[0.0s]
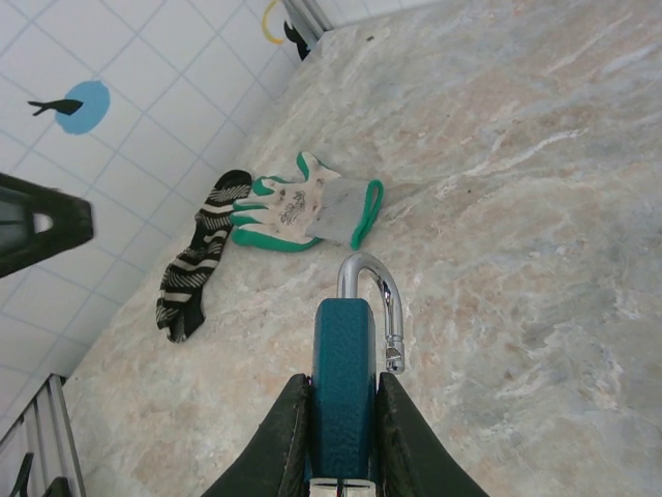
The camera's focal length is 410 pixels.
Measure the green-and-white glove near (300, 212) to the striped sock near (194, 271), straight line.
16.3 cm
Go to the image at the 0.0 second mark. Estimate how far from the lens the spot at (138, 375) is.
48.1 cm
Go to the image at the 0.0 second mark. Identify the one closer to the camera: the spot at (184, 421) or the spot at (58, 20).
the spot at (184, 421)
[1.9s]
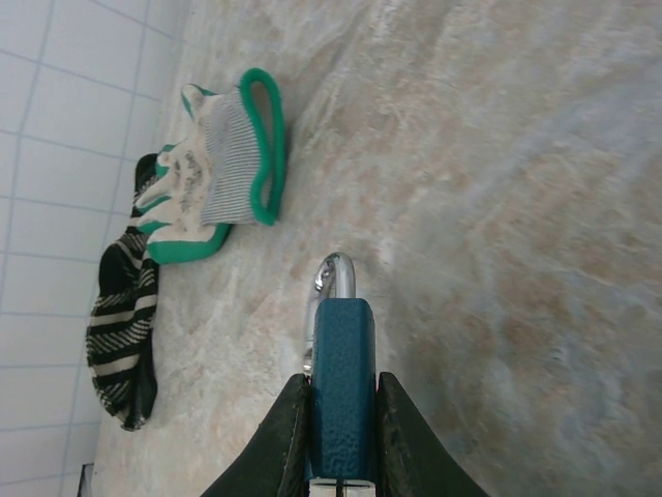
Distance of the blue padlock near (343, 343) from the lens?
8.2 cm
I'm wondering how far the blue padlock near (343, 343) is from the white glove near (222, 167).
14.3 cm
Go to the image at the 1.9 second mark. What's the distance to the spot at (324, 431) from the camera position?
7.5 cm
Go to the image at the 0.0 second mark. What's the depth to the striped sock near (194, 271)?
49.6 cm
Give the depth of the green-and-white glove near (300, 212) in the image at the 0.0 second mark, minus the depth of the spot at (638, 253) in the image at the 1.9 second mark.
36.0 cm
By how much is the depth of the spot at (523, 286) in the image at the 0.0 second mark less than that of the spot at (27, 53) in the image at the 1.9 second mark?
18.6 cm
